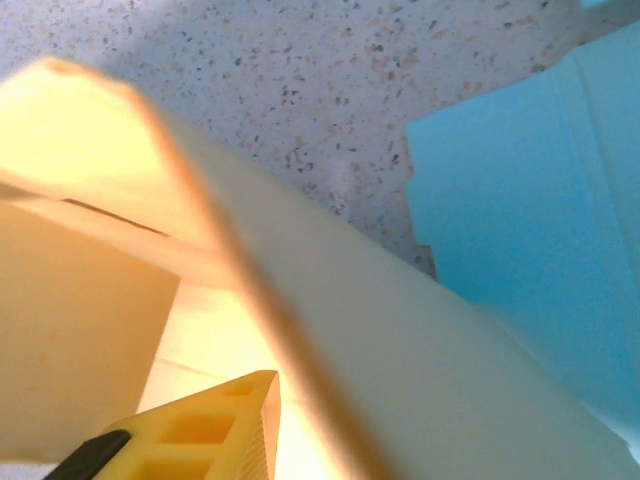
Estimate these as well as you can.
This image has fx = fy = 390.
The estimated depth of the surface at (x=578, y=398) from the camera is 0.089 metres.
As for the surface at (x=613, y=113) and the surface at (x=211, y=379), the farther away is the surface at (x=211, y=379).
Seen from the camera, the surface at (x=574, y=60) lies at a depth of 0.091 metres.
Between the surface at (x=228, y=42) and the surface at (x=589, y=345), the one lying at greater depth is the surface at (x=228, y=42).
